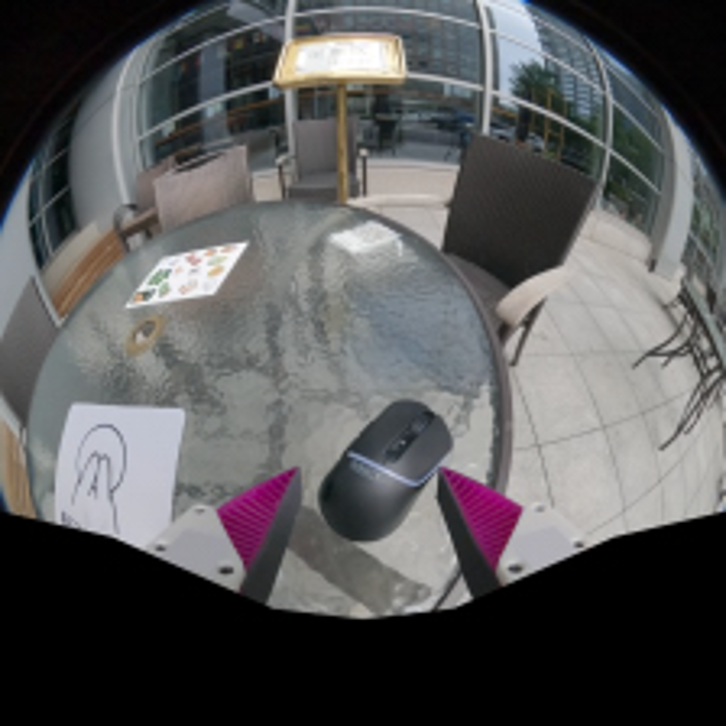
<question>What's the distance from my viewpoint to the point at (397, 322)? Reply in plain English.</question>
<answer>Roughly 30.4 cm.</answer>
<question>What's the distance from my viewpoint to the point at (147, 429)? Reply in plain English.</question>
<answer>Roughly 21.8 cm.</answer>
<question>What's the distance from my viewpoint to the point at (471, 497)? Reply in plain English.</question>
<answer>Roughly 11.2 cm.</answer>
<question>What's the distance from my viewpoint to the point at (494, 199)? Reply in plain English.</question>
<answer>Roughly 77.4 cm.</answer>
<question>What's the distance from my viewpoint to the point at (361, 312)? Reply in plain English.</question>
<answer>Roughly 31.4 cm.</answer>
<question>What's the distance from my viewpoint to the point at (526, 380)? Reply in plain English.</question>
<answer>Roughly 117.8 cm.</answer>
